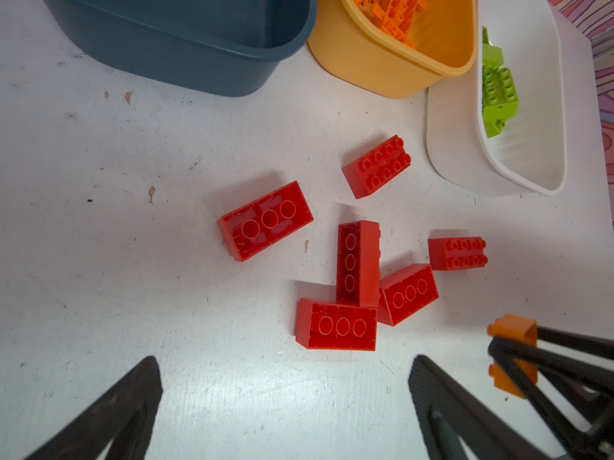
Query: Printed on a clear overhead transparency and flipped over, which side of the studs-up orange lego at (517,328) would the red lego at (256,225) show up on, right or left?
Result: right
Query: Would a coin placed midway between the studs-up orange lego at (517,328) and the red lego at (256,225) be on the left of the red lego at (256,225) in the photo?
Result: no
